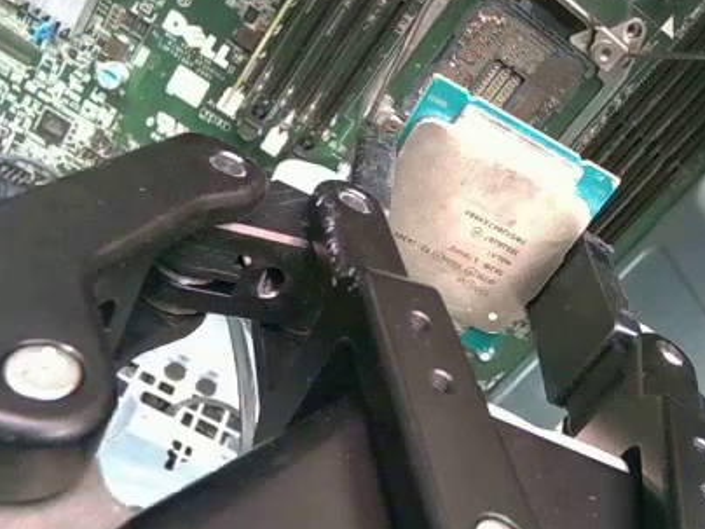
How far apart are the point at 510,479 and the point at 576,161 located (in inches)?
3.39

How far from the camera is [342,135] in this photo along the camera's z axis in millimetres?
279

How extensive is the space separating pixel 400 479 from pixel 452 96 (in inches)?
3.37

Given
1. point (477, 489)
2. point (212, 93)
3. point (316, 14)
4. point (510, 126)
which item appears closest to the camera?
point (477, 489)

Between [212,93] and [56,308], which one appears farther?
[212,93]

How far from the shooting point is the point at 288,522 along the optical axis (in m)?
0.062

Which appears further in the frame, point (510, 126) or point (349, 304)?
point (510, 126)

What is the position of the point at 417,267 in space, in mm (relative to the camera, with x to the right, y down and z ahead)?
(14, 1, 147)

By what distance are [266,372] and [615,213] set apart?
0.712 feet

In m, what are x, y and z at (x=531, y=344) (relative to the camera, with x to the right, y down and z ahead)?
(0.085, 0.038, 0.321)

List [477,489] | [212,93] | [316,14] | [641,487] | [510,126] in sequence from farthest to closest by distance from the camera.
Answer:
[212,93] > [316,14] > [510,126] > [641,487] > [477,489]

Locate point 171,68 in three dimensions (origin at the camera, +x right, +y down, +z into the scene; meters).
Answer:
(-0.069, -0.075, 0.273)

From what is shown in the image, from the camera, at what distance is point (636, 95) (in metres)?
0.258

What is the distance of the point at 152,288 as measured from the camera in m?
0.102

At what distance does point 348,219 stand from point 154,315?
0.031 meters

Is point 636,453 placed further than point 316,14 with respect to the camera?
No

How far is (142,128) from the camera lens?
28.6 centimetres

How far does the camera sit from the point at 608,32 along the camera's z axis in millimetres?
244

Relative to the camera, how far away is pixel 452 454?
68 millimetres

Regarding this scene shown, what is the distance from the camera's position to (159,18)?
0.264 meters

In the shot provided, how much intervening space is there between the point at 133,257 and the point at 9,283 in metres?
0.017

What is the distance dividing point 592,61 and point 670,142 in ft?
0.157

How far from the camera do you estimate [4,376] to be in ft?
0.198
